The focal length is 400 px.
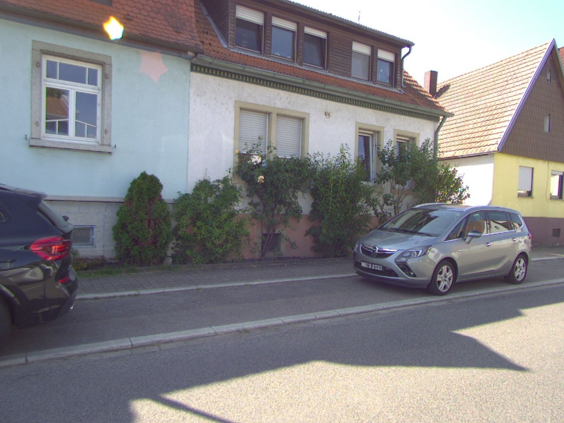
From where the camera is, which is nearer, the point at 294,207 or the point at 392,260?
the point at 392,260

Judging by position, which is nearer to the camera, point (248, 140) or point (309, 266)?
point (309, 266)

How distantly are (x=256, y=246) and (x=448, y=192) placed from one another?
6.35 metres

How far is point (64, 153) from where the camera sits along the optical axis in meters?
7.62

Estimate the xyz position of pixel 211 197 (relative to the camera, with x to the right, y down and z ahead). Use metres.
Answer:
(-1.68, -0.33, 9.37)

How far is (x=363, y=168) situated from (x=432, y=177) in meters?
2.20

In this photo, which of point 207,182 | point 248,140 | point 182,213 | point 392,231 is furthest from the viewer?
point 248,140

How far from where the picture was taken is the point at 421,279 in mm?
7230

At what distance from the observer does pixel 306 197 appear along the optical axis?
11019 mm

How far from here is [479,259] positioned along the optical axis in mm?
8066

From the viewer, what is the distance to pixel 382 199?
1138 cm

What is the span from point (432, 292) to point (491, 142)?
10.7 metres

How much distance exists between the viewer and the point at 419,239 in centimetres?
738

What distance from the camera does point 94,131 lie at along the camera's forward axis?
8100 mm

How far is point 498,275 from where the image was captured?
9339 millimetres

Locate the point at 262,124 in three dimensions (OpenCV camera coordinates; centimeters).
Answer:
(-52, -218, 1032)

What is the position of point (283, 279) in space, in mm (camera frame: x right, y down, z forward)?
(26, 1278, 7770)

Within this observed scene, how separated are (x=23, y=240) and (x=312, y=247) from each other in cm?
815

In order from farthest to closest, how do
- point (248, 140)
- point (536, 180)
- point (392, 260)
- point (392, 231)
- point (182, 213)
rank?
point (536, 180)
point (248, 140)
point (182, 213)
point (392, 231)
point (392, 260)

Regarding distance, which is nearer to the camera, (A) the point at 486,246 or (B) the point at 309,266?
(A) the point at 486,246

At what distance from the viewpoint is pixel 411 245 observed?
728cm

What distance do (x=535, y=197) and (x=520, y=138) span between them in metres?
2.74

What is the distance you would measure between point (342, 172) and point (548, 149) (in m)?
12.5
